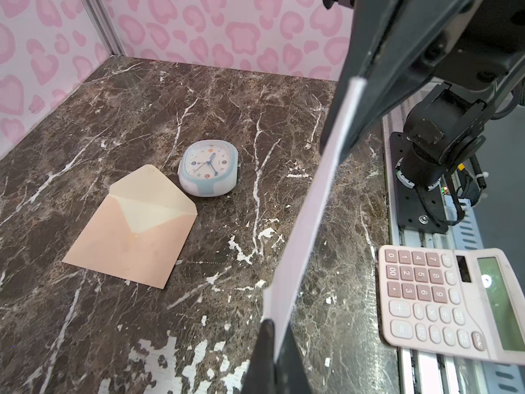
- If the camera were level and pointing due north, would the envelope be toward the west or east?
- west
- To approach the envelope from its side facing away from the gripper, should you come in from the right or left, in the camera's view?
- left
